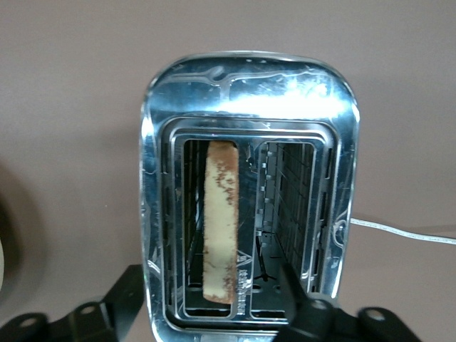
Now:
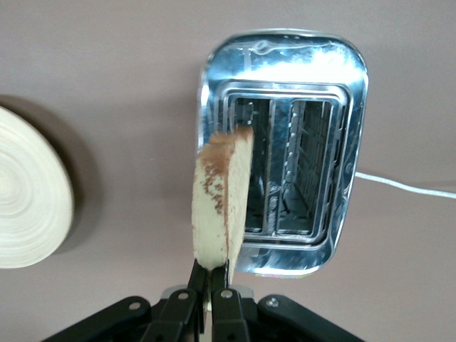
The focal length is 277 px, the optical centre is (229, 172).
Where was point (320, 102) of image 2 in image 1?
[300, 145]
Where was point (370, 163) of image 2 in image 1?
[362, 206]
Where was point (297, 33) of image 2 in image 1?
[263, 56]
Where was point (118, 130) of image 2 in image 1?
[65, 172]
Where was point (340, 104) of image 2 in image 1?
[326, 146]
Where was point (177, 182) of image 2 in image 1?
[136, 232]
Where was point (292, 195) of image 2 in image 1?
[271, 251]
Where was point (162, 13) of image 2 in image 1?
[116, 39]
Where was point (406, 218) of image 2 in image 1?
[406, 269]
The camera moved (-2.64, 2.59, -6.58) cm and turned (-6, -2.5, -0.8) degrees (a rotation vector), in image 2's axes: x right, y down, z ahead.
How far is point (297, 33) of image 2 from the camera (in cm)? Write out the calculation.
Match in image 1: (263, 56)
Lens distortion: small
Corrected for the turn = (263, 56) rotated by (6, 2.5, 0.8) degrees = (279, 20)
Shift in x = 279 − 297 = -18 px
Pixels from centre = 279 − 229 = 50 px
Depth = (focal length × move right − pixels from centre × move ahead) / shift = (277 × (-2.64) − 50 × (-6.58)) / (-18) = (-731.28 − (-329)) / (-18) = -402.28 / (-18) = 22.3 cm
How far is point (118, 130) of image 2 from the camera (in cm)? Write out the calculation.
Match in image 1: (65, 172)
Lens distortion: small
Corrected for the turn = (65, 172) rotated by (6, 2.5, 0.8) degrees = (80, 141)
Shift in x = 80 − 118 = -38 px
Pixels from centre = 80 − 229 = -149 px
Depth = (focal length × move right − pixels from centre × move ahead) / shift = (277 × (-2.64) − (-149) × (-6.58)) / (-38) = (-731.28 − 980.42) / (-38) = -1711.7 / (-38) = 45.0 cm
